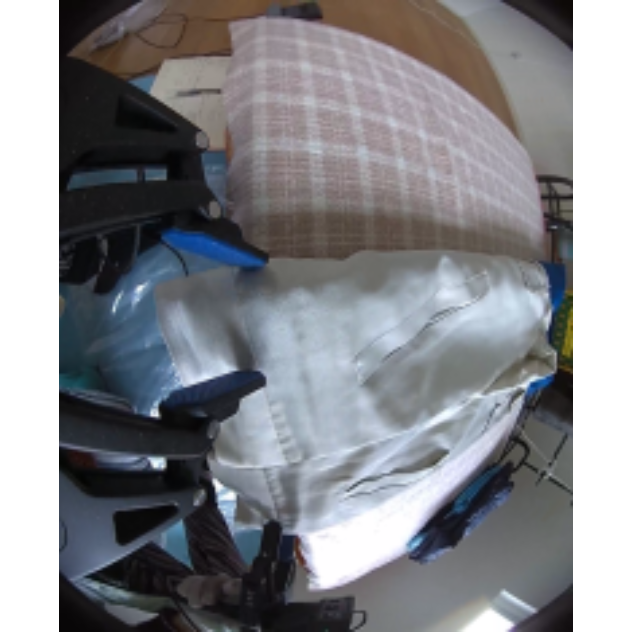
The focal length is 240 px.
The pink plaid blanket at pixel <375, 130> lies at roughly 15.1 cm from the camera.
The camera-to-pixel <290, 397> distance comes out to 13.0 cm.
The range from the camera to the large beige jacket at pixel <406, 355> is 16.2 cm.
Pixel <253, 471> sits 14.8 cm from the camera.
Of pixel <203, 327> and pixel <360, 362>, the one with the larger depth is pixel <360, 362>.
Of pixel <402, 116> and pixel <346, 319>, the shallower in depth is pixel <346, 319>.
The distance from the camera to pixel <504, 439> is 45.6 cm.
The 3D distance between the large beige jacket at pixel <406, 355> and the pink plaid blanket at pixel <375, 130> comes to 17.8 cm.
